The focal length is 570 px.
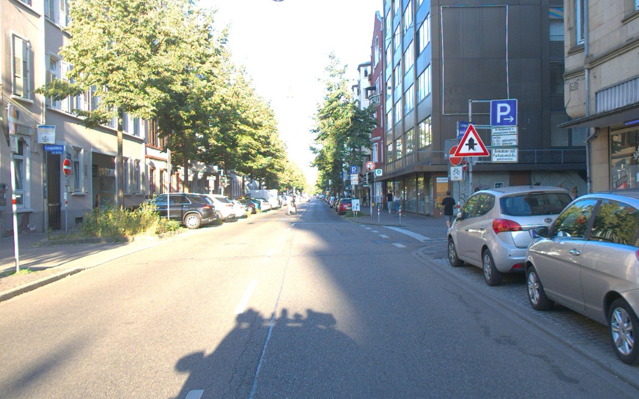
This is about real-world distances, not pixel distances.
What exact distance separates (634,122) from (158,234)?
16.1 m

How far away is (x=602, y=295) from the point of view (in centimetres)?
562

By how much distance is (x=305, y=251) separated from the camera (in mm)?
15628

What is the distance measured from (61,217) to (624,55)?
25.5 metres

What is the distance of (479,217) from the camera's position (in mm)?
10630

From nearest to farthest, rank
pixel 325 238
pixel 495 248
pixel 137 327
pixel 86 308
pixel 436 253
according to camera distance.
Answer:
1. pixel 137 327
2. pixel 86 308
3. pixel 495 248
4. pixel 436 253
5. pixel 325 238

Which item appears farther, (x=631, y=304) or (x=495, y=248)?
(x=495, y=248)

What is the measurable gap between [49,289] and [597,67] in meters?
13.4

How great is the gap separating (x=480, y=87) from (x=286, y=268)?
26.4 metres

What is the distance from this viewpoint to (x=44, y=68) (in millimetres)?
26077

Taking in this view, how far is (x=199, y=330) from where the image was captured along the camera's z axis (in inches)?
255

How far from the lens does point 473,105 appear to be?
34764 mm

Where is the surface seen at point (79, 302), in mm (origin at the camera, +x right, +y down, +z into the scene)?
(-3540, 1446, 8394)

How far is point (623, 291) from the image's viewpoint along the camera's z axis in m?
5.28

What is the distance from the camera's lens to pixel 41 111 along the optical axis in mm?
26038

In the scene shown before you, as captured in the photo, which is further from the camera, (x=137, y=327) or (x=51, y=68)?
(x=51, y=68)

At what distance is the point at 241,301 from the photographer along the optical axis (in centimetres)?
827

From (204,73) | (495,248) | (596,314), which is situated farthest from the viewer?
(204,73)

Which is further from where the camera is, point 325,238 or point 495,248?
point 325,238

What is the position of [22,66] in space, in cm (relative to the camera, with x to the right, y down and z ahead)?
(-1264, -538, 2417)

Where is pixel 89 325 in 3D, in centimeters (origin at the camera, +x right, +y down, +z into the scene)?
(-281, 146, 693)

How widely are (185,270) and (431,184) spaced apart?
26.6 meters

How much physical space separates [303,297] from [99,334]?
3073 millimetres
